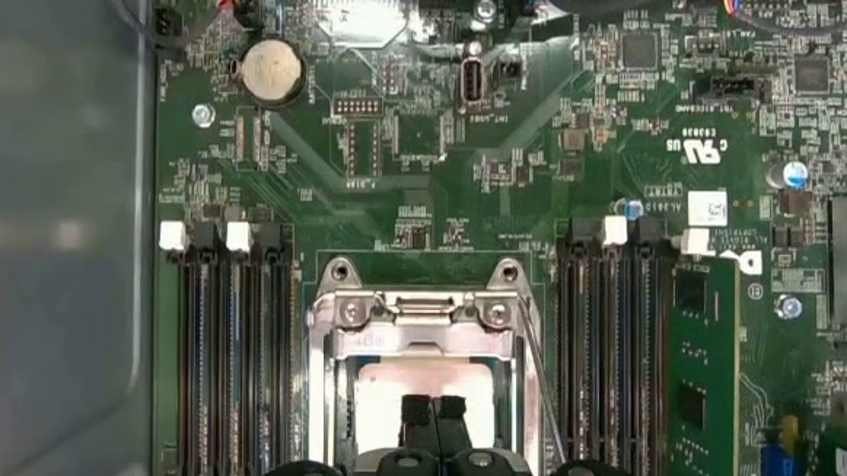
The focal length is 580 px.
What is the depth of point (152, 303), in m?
0.190
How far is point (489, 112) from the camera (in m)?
0.193
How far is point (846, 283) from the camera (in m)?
0.183
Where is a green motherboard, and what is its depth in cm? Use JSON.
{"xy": [659, 157], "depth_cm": 19.2}
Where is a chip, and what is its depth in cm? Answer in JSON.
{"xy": [811, 67], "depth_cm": 19.2}
